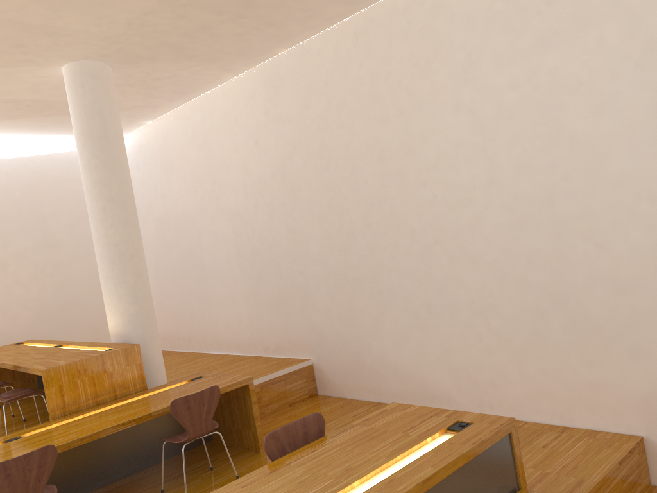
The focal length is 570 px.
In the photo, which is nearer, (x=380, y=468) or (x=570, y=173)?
(x=380, y=468)

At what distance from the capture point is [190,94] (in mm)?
6656

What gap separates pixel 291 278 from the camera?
5.99m

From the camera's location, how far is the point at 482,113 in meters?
4.12

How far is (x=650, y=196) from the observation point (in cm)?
339

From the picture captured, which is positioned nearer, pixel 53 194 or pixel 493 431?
pixel 493 431

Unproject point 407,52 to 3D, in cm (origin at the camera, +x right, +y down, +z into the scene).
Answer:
(63, -154, 452)

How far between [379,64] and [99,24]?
2.26 metres

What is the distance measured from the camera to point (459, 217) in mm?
4380

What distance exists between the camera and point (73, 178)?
8.09 metres

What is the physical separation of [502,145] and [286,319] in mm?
3092

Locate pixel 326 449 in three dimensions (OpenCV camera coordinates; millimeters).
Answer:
(-11, 949, 2666)

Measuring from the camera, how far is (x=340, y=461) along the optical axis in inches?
97.9

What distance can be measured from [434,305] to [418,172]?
1094mm

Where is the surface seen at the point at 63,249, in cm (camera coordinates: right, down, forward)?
(-367, 4, 790)

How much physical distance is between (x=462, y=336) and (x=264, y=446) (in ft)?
7.45

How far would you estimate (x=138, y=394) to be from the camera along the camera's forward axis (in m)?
4.58

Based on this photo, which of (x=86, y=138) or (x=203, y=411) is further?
(x=86, y=138)

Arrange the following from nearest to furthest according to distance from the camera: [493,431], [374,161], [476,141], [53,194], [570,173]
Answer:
1. [493,431]
2. [570,173]
3. [476,141]
4. [374,161]
5. [53,194]

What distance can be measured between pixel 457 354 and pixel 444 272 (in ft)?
2.18

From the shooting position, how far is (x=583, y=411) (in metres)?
3.87

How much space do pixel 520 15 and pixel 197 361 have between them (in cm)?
520

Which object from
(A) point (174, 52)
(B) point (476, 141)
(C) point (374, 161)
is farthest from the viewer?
(A) point (174, 52)
